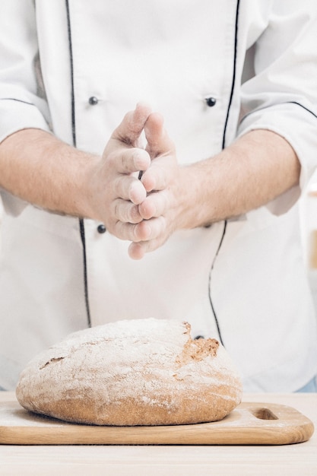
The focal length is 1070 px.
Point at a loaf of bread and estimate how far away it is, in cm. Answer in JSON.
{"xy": [131, 376], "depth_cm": 131.8}
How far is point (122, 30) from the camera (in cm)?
179.5
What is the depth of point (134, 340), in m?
1.37
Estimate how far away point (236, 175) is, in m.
1.71
